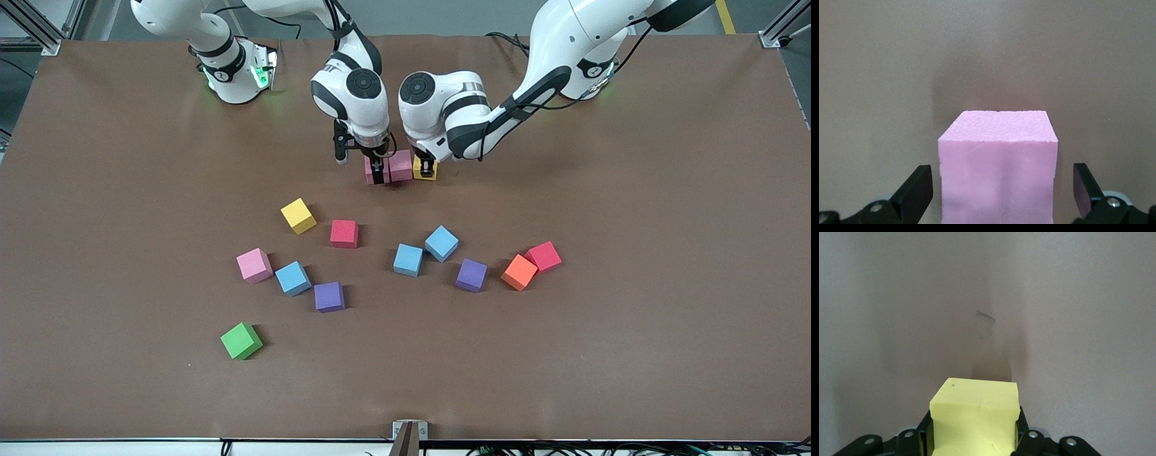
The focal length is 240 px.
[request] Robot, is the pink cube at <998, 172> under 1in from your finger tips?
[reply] No
